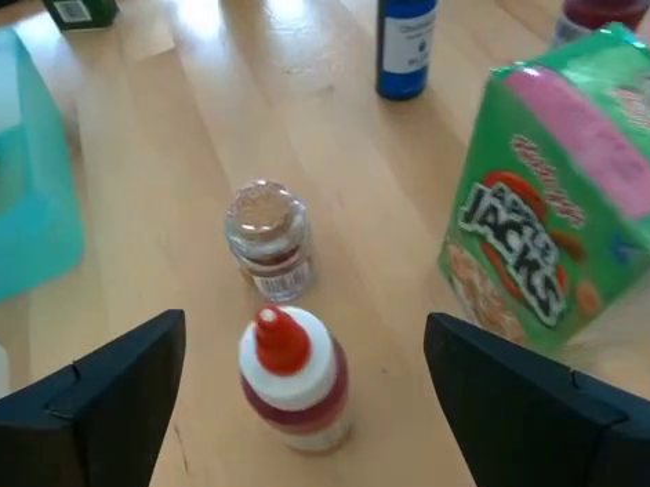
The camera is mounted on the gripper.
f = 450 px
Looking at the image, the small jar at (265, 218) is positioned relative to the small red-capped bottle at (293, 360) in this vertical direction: up.
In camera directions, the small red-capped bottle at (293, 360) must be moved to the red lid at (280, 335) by 3 millimetres to the left, 7 millimetres up and 5 millimetres back.
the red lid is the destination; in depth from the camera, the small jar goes closer
